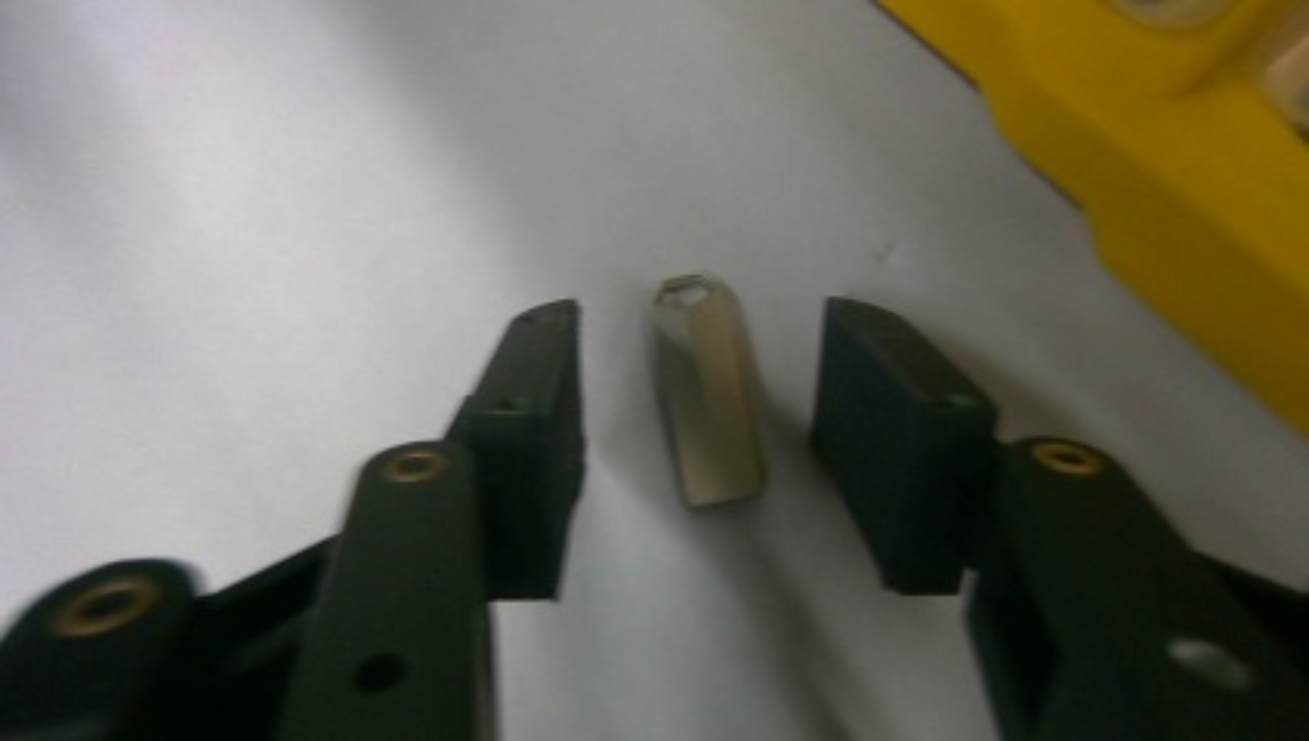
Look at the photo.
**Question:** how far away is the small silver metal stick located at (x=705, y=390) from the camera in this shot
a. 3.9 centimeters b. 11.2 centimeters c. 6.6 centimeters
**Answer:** b

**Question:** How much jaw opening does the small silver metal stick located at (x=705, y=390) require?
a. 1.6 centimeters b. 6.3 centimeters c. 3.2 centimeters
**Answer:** a

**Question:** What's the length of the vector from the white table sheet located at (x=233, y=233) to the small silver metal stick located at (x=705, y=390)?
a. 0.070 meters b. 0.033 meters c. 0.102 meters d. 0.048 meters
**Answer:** c

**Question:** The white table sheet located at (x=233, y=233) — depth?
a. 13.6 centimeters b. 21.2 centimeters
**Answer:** a

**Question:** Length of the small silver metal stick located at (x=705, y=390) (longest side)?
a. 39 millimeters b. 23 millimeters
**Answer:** a

